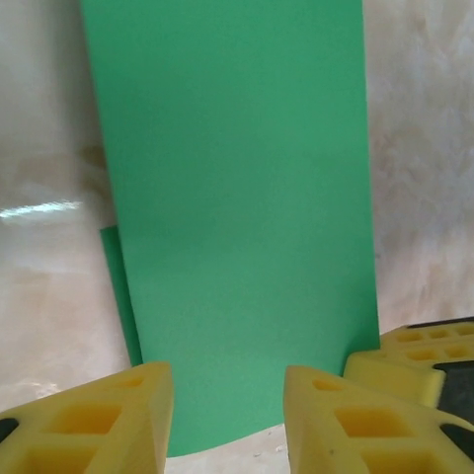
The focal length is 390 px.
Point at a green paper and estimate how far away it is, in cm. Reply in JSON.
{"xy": [231, 101], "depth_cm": 12.6}
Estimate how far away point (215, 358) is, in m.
0.144
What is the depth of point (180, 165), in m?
0.125
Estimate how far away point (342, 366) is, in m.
0.156
